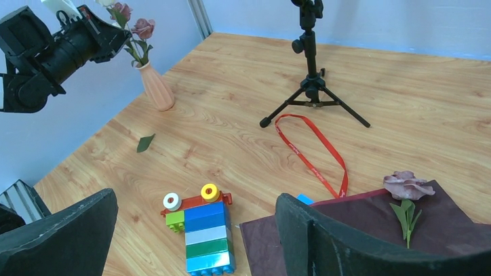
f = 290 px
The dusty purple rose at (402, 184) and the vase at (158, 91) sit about 530mm from each other.
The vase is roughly 54mm across.
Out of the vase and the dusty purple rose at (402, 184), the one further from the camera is the vase.
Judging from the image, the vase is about 120mm long.
